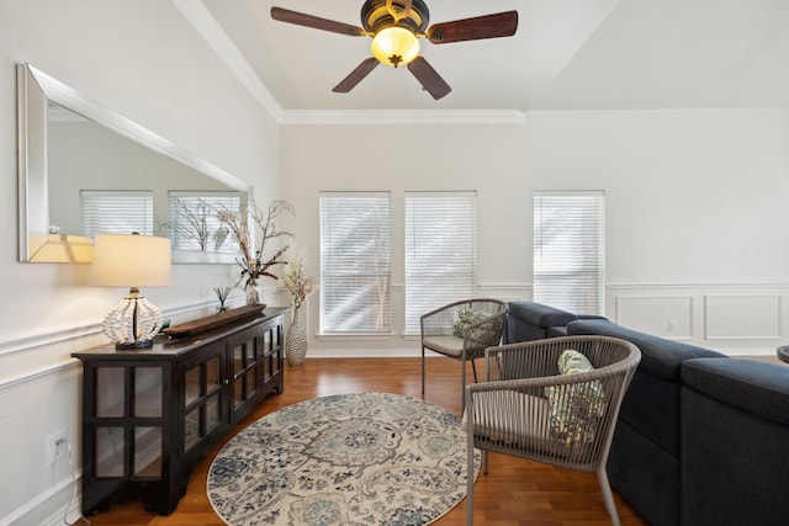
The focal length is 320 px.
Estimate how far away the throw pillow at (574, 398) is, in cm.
125.2
